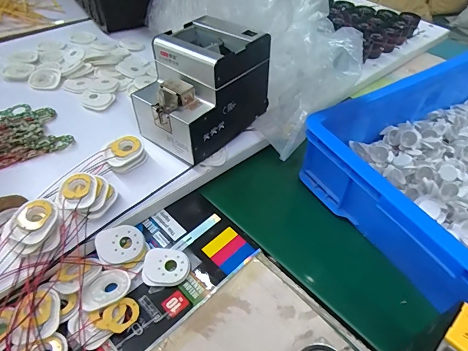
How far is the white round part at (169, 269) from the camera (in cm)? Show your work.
Edge pixels: (142, 267), (190, 267)
Actual span ≈ 6.2 cm
Apparent span = 190 − 142 = 48 px
Focal length ≈ 340 px
Distance from the camera = focal length × actual span / apparent span = 340 × 6.2 / 48 = 43.9 cm
